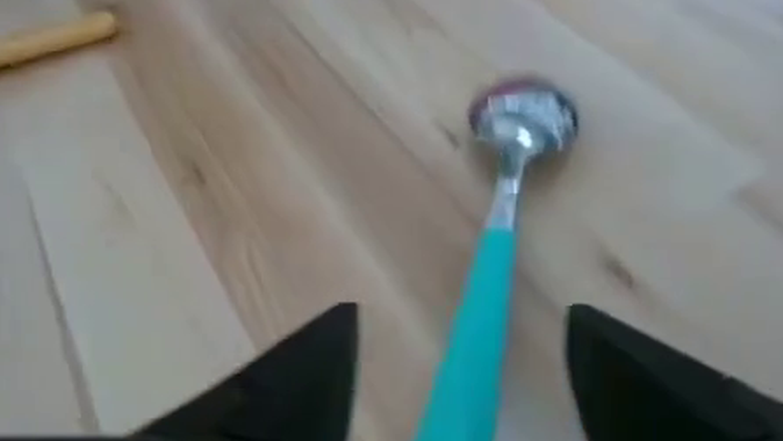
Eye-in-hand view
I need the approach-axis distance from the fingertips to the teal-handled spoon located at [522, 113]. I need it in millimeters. 108 mm.
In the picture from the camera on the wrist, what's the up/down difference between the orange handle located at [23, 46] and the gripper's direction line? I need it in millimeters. Up: 45 mm.
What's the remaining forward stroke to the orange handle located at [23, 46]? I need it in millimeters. 153 mm.
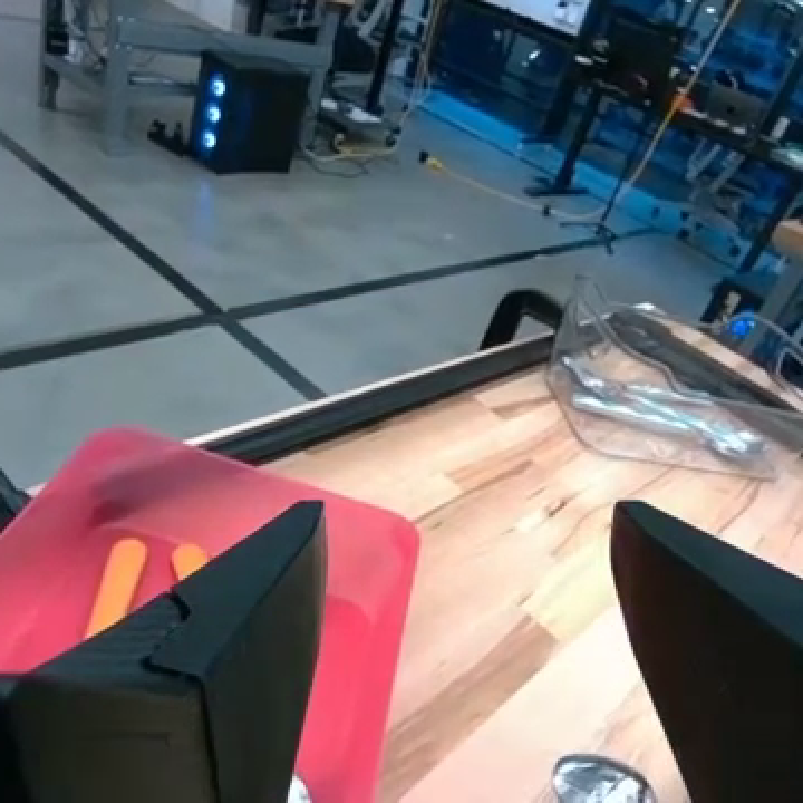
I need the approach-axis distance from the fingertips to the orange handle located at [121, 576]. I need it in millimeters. 234 mm.
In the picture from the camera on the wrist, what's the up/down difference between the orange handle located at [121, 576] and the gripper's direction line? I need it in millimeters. Down: 161 mm.
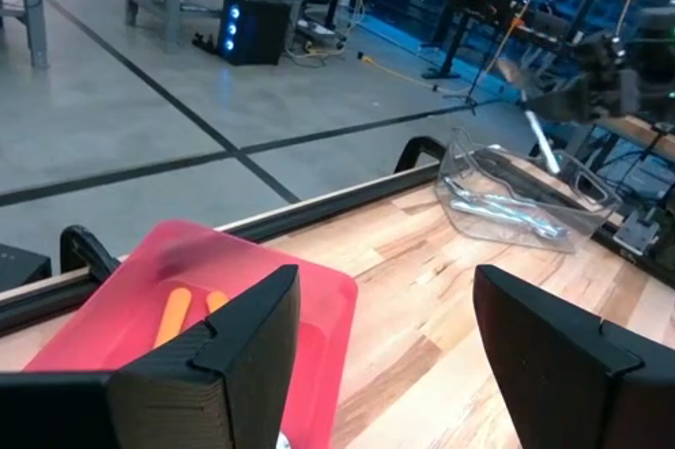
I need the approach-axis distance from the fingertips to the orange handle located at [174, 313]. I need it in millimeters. 232 mm.
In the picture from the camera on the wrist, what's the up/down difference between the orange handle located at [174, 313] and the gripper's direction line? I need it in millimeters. Down: 162 mm.
